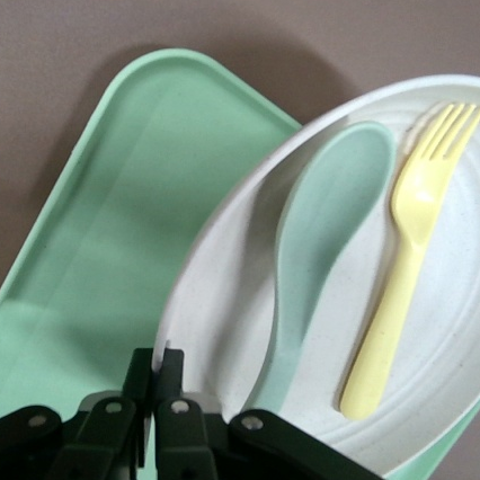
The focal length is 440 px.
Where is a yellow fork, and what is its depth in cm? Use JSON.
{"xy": [420, 188], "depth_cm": 18.2}
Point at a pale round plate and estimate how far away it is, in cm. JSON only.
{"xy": [478, 294], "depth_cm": 21.8}
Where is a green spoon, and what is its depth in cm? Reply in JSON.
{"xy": [340, 185], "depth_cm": 15.8}
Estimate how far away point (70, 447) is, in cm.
9.4
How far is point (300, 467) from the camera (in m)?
0.094
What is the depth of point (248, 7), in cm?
18.9
